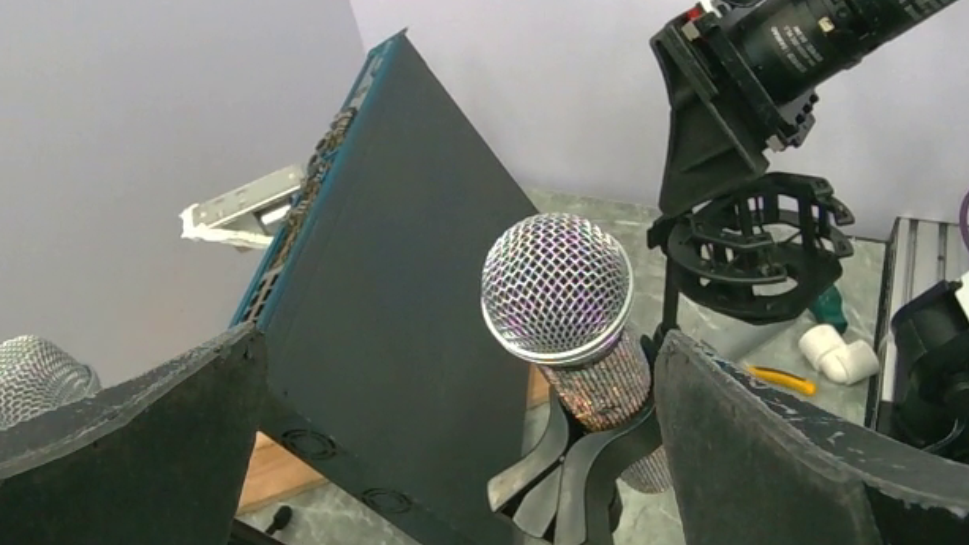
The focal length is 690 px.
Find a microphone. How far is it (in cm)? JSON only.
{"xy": [557, 274], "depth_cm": 21.8}
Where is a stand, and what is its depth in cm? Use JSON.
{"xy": [552, 493], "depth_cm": 28.1}
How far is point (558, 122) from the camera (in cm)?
91.9
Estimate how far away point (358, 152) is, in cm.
56.6
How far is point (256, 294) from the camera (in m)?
0.460
